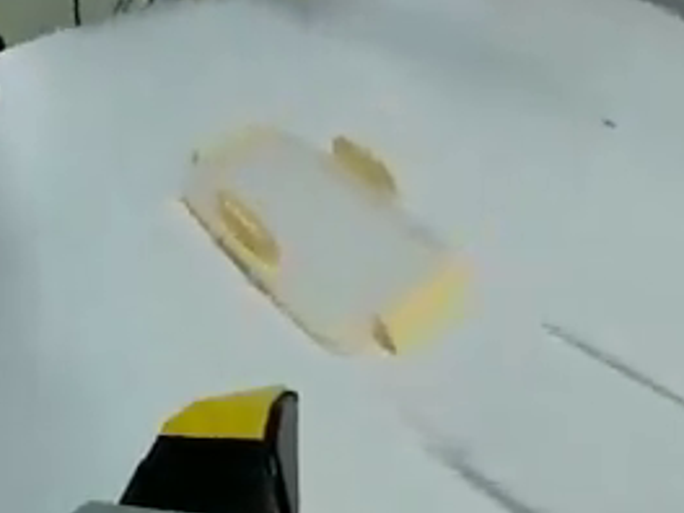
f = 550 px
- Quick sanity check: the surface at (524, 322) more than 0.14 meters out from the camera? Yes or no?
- yes
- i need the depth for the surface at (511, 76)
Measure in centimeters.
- 53.5 centimeters
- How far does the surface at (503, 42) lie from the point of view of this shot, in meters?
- 0.607 meters
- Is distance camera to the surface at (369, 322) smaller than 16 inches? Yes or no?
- yes
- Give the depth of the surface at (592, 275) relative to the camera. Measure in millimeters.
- 323 millimeters
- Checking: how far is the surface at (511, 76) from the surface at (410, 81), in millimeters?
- 120 millimeters
